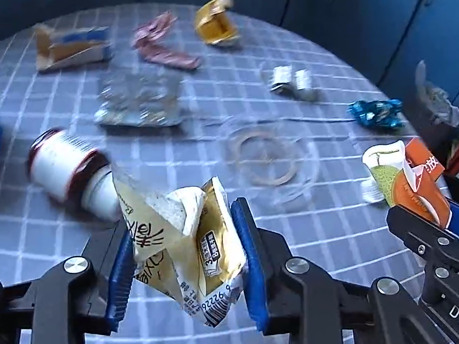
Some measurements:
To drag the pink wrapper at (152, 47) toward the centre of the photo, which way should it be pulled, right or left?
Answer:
Right
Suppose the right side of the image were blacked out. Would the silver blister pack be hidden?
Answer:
No
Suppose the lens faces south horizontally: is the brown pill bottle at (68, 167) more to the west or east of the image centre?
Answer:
East
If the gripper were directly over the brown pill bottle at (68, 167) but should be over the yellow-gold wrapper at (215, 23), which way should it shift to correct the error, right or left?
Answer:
Right
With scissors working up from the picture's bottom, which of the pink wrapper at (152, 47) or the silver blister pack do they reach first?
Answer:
The silver blister pack
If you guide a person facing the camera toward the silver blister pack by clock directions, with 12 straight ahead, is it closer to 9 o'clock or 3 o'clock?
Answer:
3 o'clock
